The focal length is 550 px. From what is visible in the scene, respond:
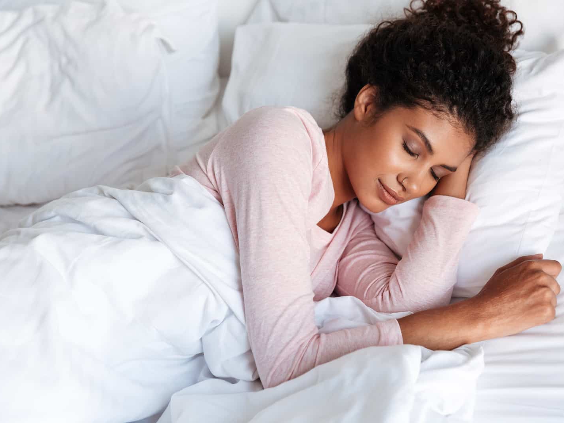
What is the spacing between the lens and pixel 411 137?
41.4 inches

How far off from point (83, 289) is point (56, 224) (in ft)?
0.63

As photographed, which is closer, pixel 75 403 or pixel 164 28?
pixel 75 403

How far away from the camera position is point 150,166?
60.5 inches

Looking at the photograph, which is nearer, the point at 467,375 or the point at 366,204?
the point at 467,375

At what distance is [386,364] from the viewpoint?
77cm

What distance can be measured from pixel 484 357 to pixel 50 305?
717 mm

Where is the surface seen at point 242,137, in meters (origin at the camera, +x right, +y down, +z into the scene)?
(-0.07, -0.13, 0.99)

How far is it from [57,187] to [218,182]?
0.59 m

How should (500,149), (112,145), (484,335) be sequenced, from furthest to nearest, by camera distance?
(112,145) > (500,149) > (484,335)

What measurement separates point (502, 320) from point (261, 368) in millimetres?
420

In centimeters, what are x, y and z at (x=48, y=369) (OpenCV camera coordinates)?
(-36, 24, 84)

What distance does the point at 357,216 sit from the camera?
4.36 ft

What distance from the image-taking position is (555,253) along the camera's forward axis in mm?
1082

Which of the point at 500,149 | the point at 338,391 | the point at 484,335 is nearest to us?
the point at 338,391

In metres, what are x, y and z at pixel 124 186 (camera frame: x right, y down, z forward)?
(-0.40, -0.06, 1.39)

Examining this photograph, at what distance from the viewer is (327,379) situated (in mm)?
797

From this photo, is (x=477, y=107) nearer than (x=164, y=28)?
Yes

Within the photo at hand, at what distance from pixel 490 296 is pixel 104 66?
110cm

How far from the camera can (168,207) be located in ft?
3.27

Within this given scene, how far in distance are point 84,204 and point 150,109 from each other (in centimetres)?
57

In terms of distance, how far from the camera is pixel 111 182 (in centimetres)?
146

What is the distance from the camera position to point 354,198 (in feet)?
4.32
